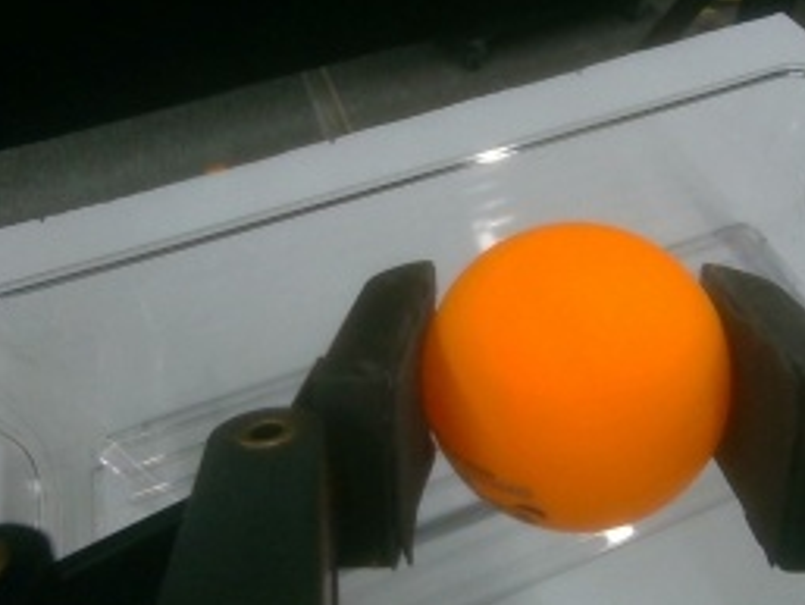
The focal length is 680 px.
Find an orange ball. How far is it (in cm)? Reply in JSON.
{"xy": [530, 402], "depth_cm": 7.7}
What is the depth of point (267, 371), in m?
0.231
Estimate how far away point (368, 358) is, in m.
0.075
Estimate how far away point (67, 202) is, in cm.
118.7
